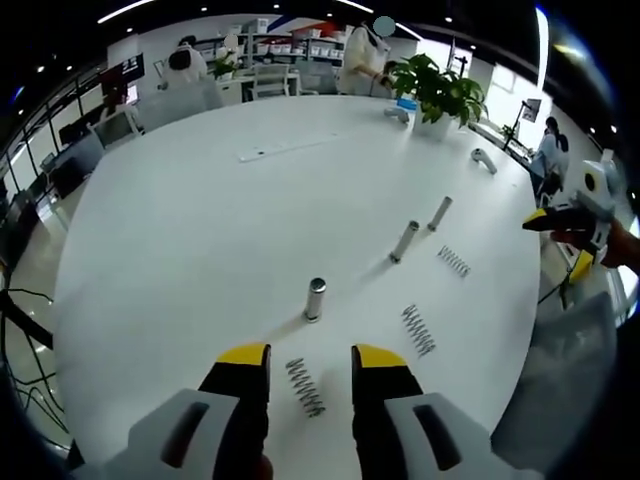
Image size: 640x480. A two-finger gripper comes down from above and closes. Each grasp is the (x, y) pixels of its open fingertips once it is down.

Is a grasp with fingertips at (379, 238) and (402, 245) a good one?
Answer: No

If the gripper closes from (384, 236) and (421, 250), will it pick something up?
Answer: Yes

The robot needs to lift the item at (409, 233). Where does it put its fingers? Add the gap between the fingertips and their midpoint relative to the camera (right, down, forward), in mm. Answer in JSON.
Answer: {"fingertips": [[390, 238], [415, 248]], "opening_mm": 32, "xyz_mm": [99, -6, 222]}

